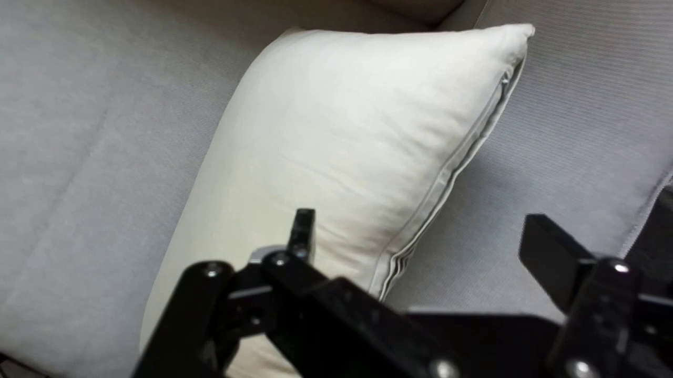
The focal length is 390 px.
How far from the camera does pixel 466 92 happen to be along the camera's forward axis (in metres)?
0.242

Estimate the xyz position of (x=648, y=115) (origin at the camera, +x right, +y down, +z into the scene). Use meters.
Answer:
(0.272, -0.065, 0.341)

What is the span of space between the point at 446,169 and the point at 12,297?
0.544 metres

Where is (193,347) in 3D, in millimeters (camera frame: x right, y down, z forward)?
(-31, 33, 81)

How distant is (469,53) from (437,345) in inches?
8.54

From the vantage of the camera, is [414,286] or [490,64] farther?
[414,286]

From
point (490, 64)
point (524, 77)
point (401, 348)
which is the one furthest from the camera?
point (524, 77)

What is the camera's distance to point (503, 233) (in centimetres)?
37.3

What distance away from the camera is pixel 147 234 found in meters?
0.473

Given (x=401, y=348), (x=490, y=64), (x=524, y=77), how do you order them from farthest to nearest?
(x=524, y=77)
(x=490, y=64)
(x=401, y=348)

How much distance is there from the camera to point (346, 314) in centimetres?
8.5

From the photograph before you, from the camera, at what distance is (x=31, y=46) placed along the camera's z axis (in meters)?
0.462

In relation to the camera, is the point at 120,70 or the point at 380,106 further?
the point at 120,70

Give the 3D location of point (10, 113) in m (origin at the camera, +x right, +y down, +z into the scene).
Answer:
(-0.398, -0.091, 0.467)

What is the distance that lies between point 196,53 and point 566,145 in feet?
1.373

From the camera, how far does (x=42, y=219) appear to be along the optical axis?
1.550 feet

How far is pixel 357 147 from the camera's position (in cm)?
25.9

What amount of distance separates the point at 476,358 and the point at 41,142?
0.559m

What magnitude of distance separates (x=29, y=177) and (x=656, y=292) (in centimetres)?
59.3

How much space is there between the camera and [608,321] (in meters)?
0.085

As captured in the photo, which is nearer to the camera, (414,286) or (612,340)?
(612,340)

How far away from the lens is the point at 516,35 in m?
0.246

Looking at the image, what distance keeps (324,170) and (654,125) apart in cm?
30.0
